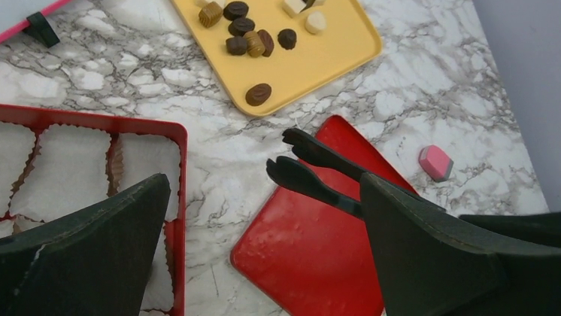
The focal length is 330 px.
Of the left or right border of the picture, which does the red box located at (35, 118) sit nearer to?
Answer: left
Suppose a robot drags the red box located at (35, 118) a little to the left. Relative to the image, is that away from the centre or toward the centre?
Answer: away from the centre
